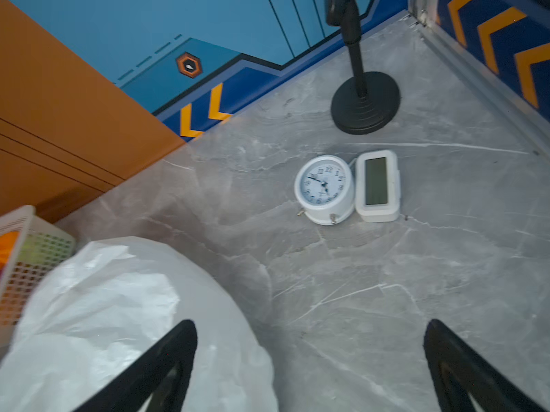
For a 0.031 m opening, is the white round alarm clock at (325, 179) narrow enough? Return a boolean. false
Which one's further back, the basket at (43, 245) or the white plastic bag at (121, 292)? The basket sits farther back.
